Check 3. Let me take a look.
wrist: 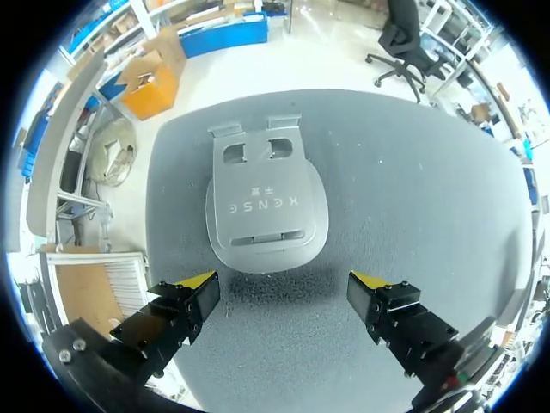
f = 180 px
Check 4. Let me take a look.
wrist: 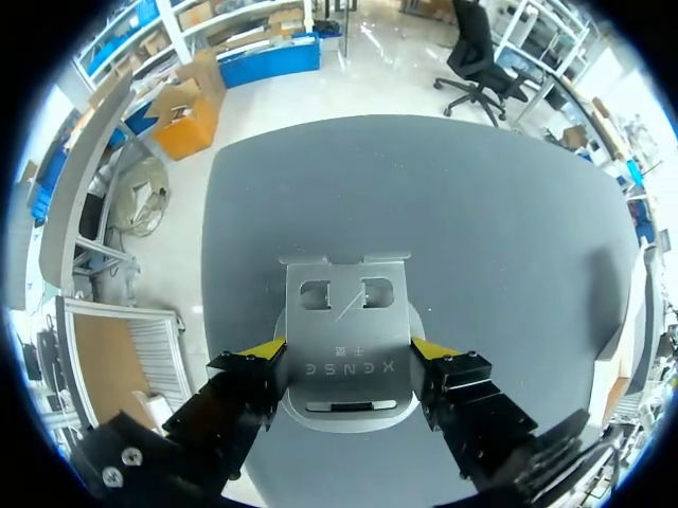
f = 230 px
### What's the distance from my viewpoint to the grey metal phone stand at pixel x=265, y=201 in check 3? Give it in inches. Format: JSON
{"answer_in": 4.2}

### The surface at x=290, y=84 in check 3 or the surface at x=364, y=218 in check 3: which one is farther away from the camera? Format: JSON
{"answer": "surface at x=290, y=84 in check 3"}

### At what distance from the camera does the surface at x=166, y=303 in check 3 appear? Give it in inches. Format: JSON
{"answer_in": 2.4}

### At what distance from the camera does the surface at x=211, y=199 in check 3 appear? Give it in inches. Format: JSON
{"answer_in": 4.9}

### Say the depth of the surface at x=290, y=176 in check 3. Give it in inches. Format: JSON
{"answer_in": 4.3}

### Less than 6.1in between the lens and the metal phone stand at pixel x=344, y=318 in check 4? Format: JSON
{"answer": true}

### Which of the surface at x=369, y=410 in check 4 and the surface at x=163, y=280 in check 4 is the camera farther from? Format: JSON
{"answer": "surface at x=163, y=280 in check 4"}

